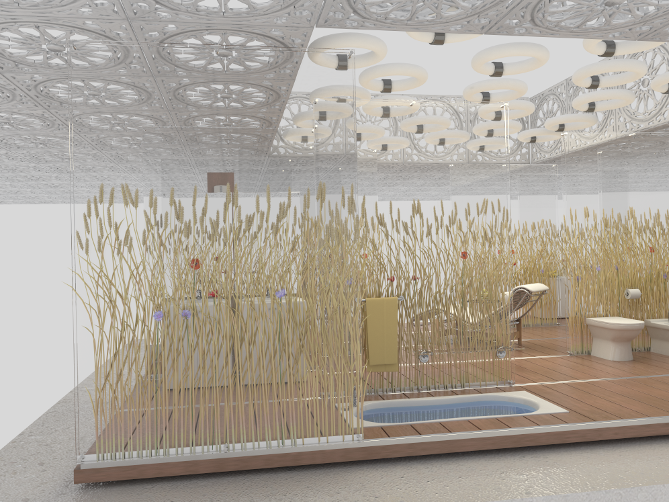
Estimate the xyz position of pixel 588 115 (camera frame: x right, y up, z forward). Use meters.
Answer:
(3.51, 1.87, 8.24)

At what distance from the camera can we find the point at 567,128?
29.0ft

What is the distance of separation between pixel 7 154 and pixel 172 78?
6.10 meters

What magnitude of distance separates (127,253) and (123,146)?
2.18 feet

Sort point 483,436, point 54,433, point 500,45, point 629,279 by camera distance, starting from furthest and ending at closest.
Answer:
point 629,279
point 500,45
point 54,433
point 483,436

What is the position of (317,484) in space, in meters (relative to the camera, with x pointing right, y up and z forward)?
(-0.11, -1.44, 3.68)

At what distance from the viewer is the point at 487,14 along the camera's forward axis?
3898mm

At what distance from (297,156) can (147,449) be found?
6.83 feet

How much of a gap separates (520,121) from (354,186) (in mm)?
7959

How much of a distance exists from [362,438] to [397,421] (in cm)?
72

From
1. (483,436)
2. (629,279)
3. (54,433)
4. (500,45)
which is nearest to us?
(483,436)

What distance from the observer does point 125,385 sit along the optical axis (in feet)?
12.1

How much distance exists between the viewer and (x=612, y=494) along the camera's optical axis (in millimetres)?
3504

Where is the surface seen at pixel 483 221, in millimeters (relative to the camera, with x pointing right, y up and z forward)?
(1361, 269, 5423)

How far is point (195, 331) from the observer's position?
377 cm

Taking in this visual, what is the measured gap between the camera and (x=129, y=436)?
12.1 ft

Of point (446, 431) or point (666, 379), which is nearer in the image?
point (446, 431)

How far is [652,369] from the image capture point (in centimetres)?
604

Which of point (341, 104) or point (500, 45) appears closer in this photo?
point (341, 104)

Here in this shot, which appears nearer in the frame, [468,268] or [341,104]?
[341,104]

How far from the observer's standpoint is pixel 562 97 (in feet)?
32.4

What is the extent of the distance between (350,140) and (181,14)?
1332 millimetres

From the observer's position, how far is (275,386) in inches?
152
